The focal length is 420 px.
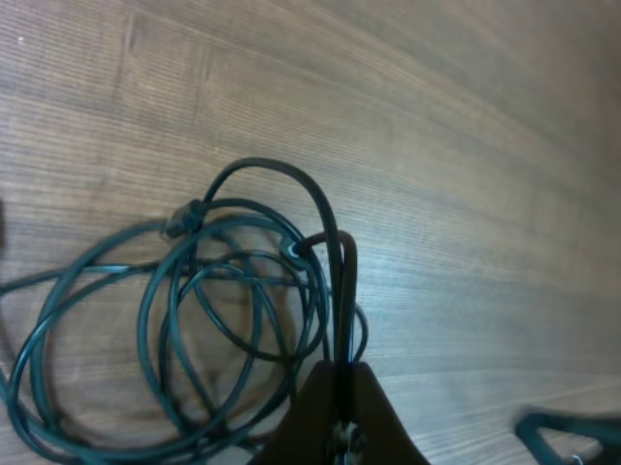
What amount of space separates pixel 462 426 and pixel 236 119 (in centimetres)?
30.6

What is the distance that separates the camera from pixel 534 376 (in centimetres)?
41.2

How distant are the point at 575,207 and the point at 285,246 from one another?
383mm

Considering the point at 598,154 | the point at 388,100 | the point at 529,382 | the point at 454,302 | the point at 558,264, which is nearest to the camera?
the point at 388,100

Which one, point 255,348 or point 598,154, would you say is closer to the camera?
point 255,348

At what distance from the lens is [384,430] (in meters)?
0.062

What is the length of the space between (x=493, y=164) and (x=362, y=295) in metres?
0.184

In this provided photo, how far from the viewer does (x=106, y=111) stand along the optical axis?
0.195 m

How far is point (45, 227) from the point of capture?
18.3 centimetres

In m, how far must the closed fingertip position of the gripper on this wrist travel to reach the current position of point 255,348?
0.149

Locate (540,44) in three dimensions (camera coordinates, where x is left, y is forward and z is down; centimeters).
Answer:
(-23.3, 40.5, -19.1)

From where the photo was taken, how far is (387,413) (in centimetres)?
6.7

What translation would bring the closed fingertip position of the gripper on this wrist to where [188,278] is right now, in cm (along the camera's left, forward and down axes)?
(6.8, 12.0, -1.1)

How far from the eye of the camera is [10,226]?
0.581 feet

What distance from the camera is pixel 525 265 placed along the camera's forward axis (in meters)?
0.398

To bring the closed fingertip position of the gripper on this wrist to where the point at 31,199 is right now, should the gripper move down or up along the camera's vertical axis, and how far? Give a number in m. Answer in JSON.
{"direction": "up", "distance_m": 0.048}

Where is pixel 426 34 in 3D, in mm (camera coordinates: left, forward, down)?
(-88, 310, -150)

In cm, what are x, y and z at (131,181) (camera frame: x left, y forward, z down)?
(8.2, 20.1, -2.4)

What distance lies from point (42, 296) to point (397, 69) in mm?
251

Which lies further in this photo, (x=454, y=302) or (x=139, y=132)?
(x=454, y=302)

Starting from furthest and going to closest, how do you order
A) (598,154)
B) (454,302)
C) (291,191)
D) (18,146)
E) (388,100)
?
(598,154)
(454,302)
(388,100)
(291,191)
(18,146)

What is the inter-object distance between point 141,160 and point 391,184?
0.533 ft

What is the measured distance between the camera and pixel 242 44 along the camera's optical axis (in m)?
0.230

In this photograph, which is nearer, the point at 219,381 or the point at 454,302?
the point at 219,381

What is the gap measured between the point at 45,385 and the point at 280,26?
0.699 ft

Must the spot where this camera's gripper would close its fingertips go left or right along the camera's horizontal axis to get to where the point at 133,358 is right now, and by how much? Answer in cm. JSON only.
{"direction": "left", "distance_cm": 9.0}

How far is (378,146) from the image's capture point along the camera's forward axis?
11.24 inches
